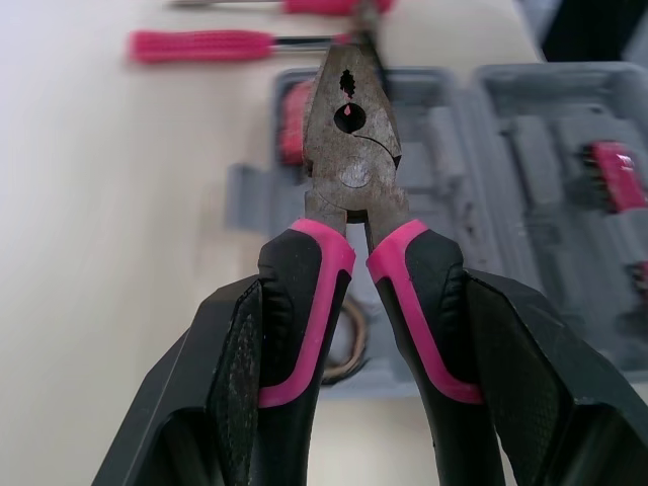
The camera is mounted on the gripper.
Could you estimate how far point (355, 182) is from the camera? 11.2 cm.
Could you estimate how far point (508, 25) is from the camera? 29.6 cm.
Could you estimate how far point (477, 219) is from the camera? 20.7 cm.
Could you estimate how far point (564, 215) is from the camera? 22.0 cm.
